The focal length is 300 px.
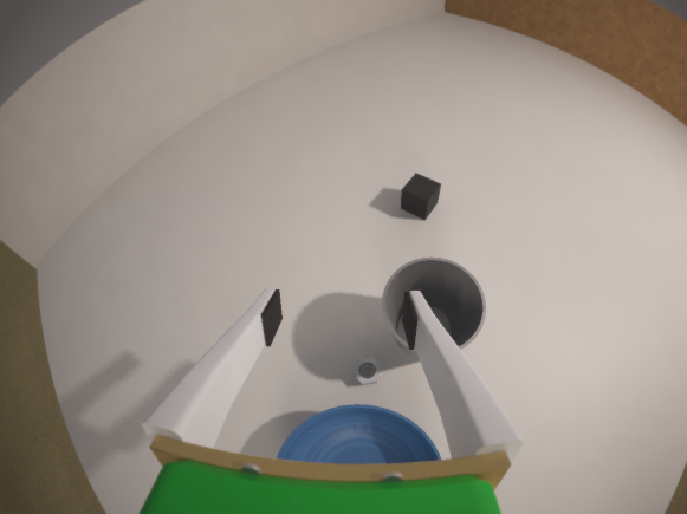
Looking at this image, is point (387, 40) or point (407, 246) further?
point (387, 40)

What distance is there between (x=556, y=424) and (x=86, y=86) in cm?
92.3

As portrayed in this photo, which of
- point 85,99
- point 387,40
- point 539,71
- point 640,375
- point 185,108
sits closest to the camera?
point 640,375

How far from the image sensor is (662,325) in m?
0.251

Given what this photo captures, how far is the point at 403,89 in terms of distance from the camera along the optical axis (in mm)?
584

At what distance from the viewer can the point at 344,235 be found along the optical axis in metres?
0.391

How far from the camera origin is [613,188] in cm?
38.6

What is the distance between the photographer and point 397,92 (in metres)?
0.577

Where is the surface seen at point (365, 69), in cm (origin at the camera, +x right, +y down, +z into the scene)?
(5.3, -47.3, 65.9)

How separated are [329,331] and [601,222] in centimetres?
44.4

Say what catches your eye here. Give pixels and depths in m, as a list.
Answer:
- nut [361,365]: 0.292 m
- cup [441,294]: 0.301 m
- cube [420,196]: 0.362 m

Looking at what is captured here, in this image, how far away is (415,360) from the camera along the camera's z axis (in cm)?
29.6

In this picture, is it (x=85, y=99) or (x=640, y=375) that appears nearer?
(x=640, y=375)

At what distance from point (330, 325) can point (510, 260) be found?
9.31 inches

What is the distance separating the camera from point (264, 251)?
393mm

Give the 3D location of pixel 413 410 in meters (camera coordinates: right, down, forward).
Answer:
(0.069, 0.153, 0.270)

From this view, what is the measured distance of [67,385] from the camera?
0.308m

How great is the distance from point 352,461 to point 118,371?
13.05 inches
